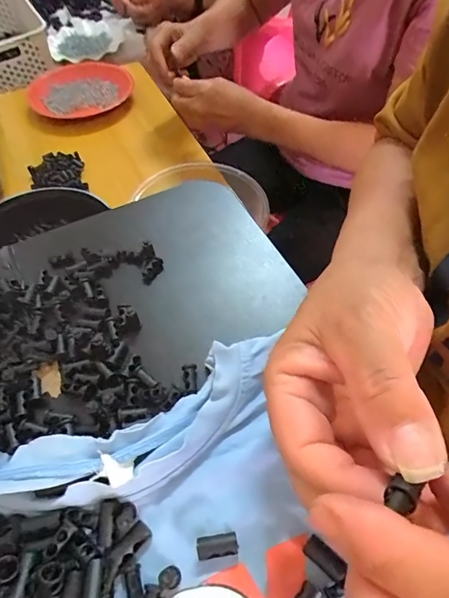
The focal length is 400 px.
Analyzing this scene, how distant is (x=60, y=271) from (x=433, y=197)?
237 mm

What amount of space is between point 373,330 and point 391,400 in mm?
27

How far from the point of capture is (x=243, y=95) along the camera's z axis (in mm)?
591

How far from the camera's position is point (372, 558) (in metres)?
0.098

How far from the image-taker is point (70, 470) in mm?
187

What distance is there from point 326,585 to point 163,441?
9.5cm

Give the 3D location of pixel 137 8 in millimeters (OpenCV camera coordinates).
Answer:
(-243, -808, 1107)

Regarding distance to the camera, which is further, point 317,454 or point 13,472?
point 13,472

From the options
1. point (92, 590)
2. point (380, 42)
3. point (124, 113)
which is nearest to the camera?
point (92, 590)

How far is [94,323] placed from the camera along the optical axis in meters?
0.243

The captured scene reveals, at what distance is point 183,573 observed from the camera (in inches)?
6.95

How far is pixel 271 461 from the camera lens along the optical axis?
0.197m

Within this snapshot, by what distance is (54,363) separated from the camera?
235 mm

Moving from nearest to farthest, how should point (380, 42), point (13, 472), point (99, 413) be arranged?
point (13, 472) → point (99, 413) → point (380, 42)

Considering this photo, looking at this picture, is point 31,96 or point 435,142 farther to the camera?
point 31,96

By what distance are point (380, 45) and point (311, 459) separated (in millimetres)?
604

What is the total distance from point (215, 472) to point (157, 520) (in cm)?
3.4

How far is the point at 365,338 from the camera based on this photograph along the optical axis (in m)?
0.145

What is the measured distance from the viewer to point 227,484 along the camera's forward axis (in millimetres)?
193

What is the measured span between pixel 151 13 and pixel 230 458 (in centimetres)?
139.9

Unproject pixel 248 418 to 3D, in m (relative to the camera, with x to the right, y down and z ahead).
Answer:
(0.013, 0.064, 0.211)

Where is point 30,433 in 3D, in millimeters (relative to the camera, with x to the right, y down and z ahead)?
(-102, 70, 208)

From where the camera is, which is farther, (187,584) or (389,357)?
(187,584)
